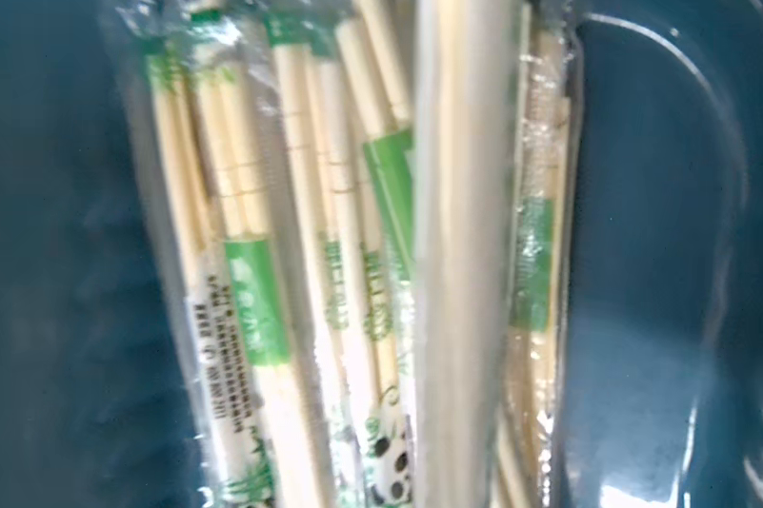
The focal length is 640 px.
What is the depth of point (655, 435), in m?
0.139
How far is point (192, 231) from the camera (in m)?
0.144
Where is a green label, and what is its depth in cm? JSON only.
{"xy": [250, 253], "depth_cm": 13.8}
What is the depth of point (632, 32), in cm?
12.3
